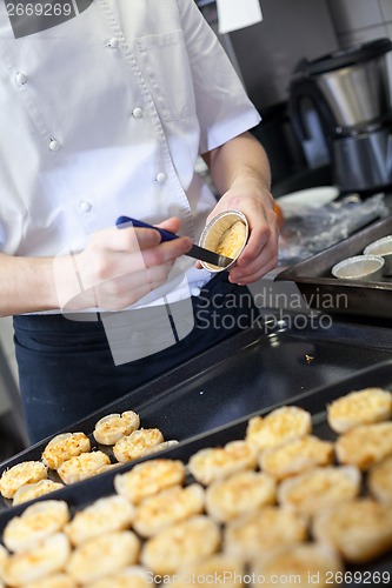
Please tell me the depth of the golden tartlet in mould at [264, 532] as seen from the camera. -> Approximately 951 mm
